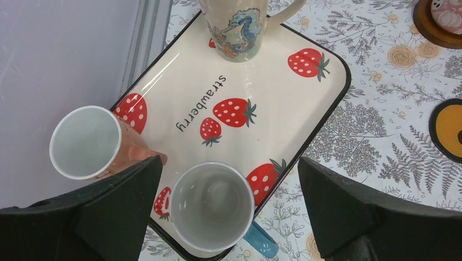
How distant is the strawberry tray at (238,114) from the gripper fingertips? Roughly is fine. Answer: 0.21 m
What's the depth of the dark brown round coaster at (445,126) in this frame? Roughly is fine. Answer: 0.32 m
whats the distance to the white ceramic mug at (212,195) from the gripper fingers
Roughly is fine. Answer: 0.18 m
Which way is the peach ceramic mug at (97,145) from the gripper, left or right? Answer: left
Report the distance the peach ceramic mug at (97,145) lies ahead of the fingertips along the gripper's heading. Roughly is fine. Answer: 0.11 m
